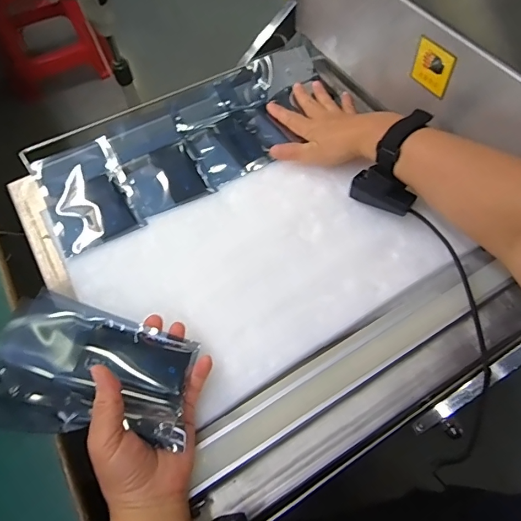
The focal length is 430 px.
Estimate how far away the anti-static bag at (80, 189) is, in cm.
51.2
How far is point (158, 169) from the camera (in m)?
0.526
